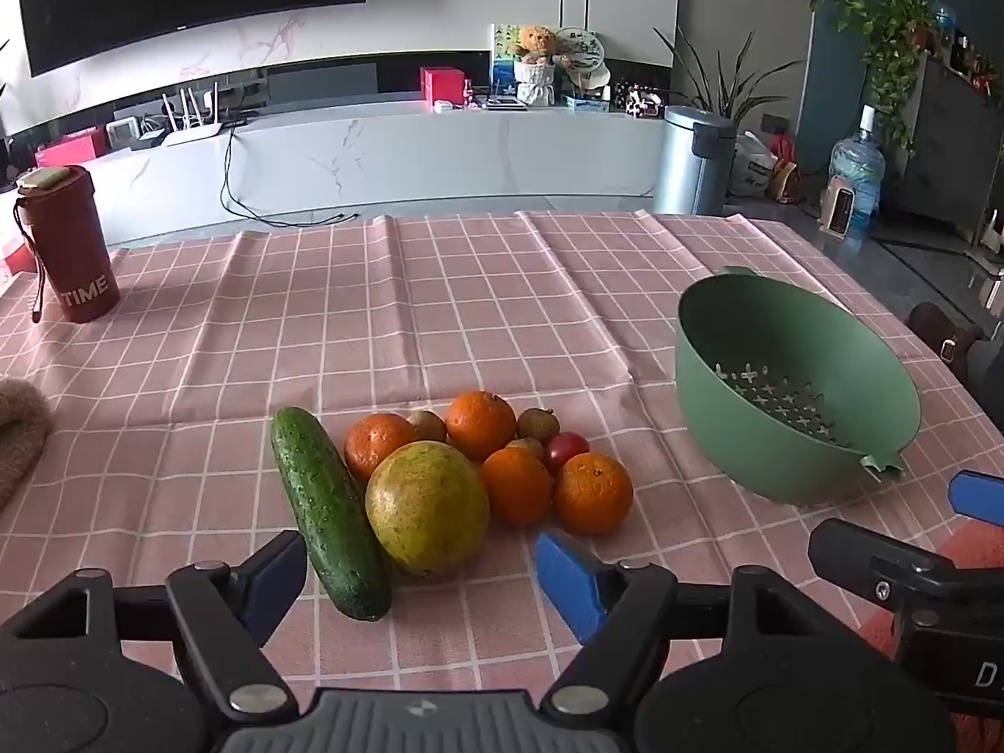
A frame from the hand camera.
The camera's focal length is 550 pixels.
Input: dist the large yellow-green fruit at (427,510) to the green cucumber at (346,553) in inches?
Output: 1.8
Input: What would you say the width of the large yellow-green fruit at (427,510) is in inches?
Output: 2.3
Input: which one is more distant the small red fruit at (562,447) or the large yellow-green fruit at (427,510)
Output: small red fruit
